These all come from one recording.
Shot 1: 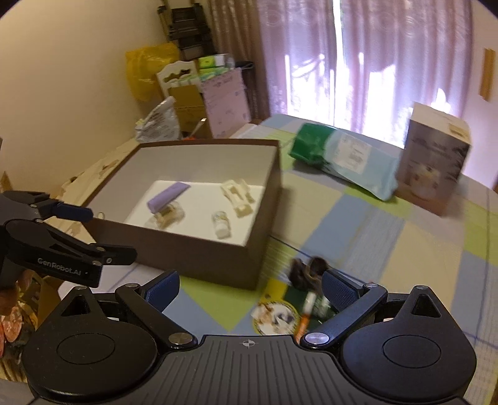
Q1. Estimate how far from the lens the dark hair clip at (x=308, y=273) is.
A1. Around 29.5 cm.

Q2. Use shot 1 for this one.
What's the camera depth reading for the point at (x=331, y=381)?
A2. Around 4.0 cm.

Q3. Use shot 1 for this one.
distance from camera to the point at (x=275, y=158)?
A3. Around 37.8 cm.

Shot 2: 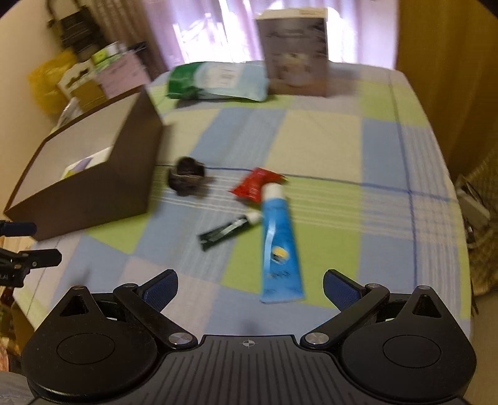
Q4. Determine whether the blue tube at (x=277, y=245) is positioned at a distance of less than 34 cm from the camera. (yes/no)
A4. Yes.

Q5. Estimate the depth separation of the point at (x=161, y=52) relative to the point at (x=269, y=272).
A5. Around 110.9 cm.

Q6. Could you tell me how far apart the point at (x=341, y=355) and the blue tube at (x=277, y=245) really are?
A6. Around 20.9 cm.

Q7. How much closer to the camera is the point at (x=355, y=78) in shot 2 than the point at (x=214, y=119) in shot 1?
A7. 77.0 cm.

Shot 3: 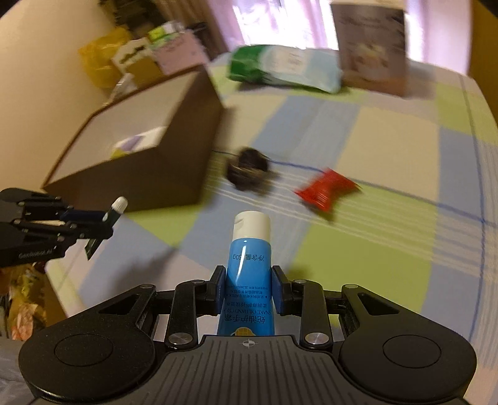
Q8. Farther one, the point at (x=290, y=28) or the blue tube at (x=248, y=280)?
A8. The point at (x=290, y=28).

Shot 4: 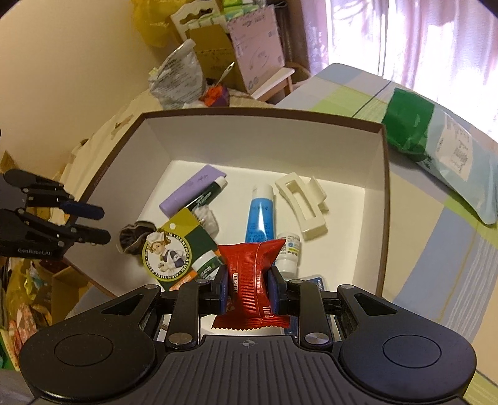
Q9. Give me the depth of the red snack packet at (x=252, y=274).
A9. Around 12.1 cm.

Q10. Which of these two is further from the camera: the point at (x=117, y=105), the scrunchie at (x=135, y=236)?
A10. The point at (x=117, y=105).

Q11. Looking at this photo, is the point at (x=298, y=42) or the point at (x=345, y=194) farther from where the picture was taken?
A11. The point at (x=298, y=42).

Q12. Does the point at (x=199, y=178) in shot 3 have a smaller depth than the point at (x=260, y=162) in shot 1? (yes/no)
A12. Yes.

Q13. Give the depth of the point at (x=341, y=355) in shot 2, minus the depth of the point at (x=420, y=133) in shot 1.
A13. -26.2 cm.

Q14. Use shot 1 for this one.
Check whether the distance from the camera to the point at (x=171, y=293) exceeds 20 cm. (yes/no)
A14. No.

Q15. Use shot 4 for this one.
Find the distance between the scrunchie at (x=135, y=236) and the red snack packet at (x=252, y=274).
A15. Around 21.9 cm.

